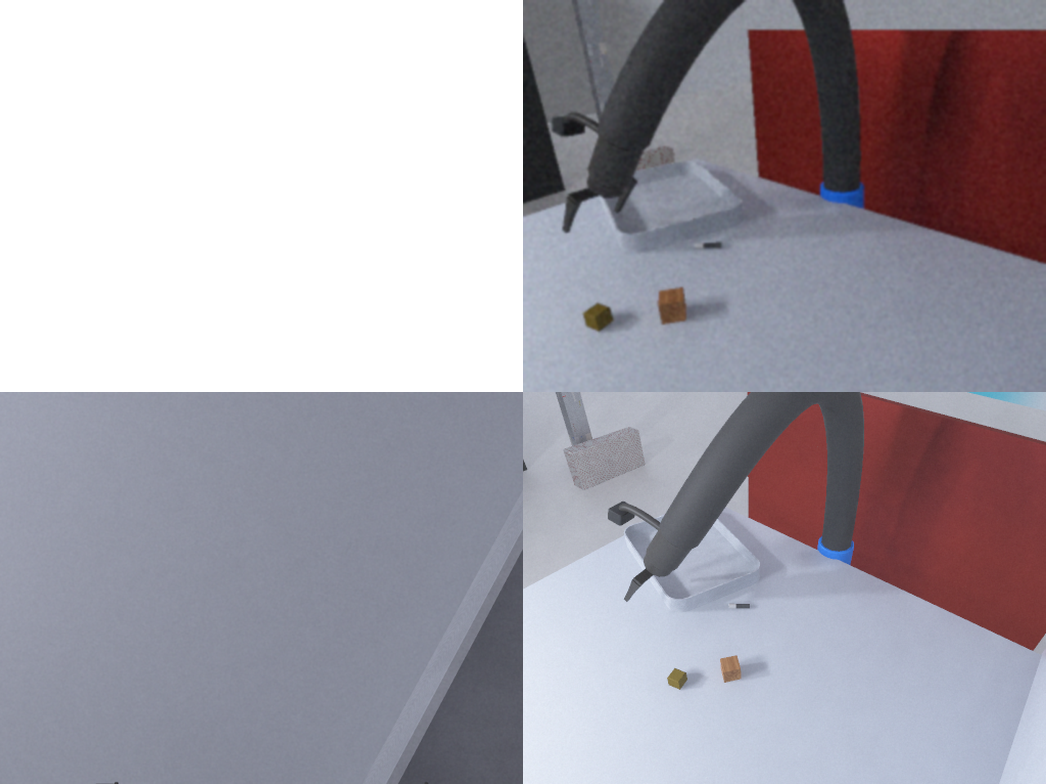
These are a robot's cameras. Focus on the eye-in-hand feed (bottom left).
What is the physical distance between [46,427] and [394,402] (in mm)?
187

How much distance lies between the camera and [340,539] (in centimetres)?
19.9

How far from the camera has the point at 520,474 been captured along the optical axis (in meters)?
0.197

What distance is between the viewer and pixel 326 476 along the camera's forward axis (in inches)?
8.19

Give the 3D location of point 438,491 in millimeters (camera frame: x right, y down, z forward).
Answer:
(84, -46, 199)

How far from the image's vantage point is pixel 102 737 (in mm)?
188

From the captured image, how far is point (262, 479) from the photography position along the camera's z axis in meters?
0.212

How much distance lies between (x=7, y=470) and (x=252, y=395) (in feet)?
0.454

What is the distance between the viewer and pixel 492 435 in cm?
20.4

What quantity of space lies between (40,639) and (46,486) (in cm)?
8.1

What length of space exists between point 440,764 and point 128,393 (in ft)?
0.784

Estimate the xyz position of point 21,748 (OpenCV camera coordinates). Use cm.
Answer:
(-10.7, 7.2, 19.1)

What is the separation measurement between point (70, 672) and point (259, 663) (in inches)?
3.46

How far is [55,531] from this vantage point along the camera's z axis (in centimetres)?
21.8

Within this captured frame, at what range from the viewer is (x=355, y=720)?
0.583ft

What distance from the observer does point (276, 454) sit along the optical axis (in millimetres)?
214

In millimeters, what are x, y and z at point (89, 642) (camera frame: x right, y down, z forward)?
(-80, 26, 200)
